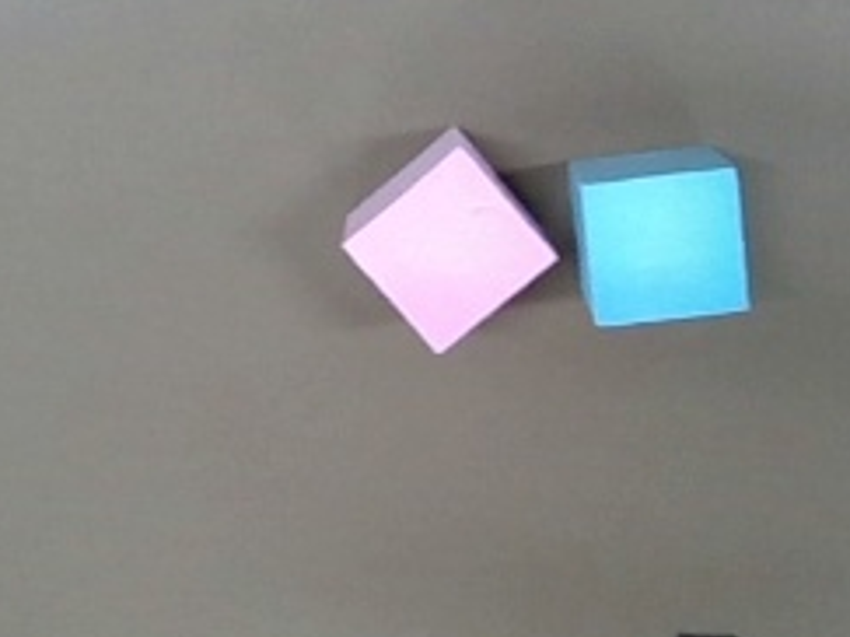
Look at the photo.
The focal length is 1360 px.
Question: 0.1 m wide hole, the pink block at (442, 239) pass or not
Answer: yes

Question: What's the distance from my viewpoint to the blue block at (652, 211)?
Answer: approx. 0.536 m

